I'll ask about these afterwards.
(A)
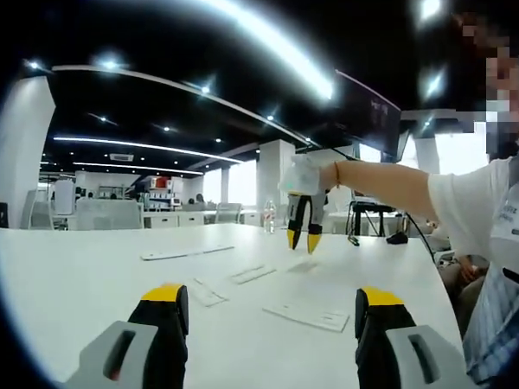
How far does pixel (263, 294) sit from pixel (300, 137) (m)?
4.58
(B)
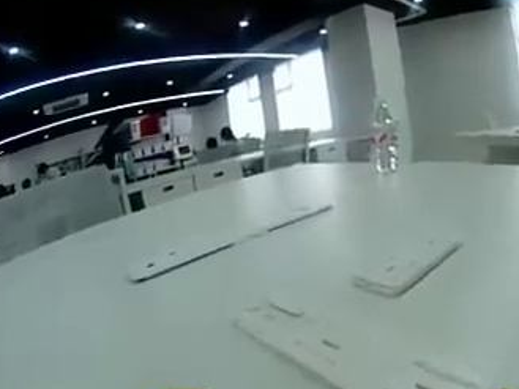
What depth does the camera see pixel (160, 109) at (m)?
6.49
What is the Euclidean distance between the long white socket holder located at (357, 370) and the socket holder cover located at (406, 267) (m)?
0.12
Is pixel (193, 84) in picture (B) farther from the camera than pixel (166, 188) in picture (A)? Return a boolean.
true
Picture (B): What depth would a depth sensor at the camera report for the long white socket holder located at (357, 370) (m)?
0.14
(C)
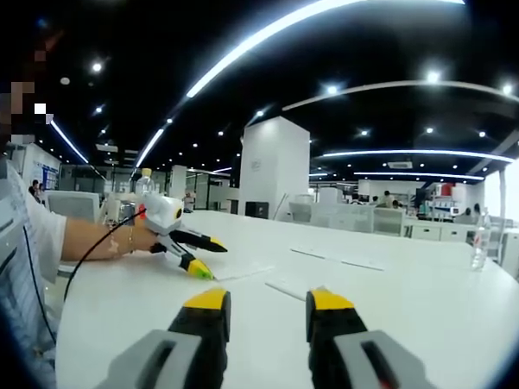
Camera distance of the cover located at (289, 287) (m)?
0.29
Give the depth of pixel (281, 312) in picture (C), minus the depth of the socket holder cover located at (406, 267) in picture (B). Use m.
-0.03
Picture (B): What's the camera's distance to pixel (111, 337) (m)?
0.23
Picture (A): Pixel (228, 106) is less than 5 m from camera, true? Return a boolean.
true
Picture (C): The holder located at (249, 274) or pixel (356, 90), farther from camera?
pixel (356, 90)
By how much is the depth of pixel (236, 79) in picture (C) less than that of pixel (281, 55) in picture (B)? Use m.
3.13
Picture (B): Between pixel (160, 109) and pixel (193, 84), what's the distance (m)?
0.82
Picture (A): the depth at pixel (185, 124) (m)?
3.79
